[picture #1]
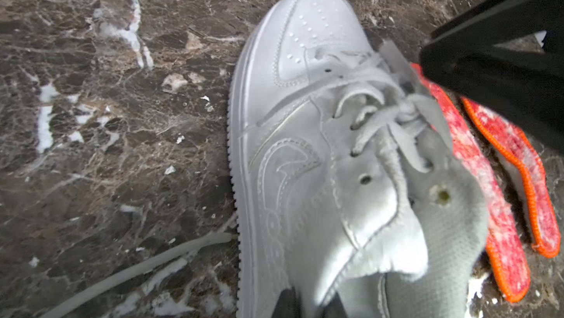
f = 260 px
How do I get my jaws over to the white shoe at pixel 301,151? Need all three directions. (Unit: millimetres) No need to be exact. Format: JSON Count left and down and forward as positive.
{"left_mm": 1, "down_mm": -35, "forward_mm": 43}

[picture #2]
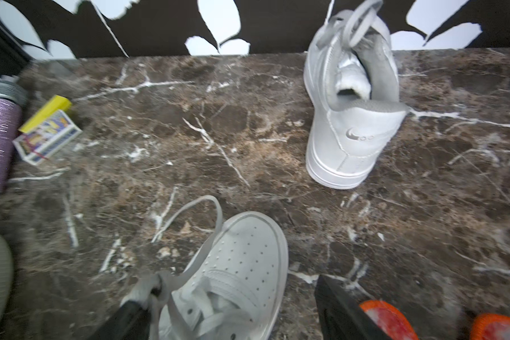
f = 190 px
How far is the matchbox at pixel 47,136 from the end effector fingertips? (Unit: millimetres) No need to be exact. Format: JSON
{"answer_mm": 415}

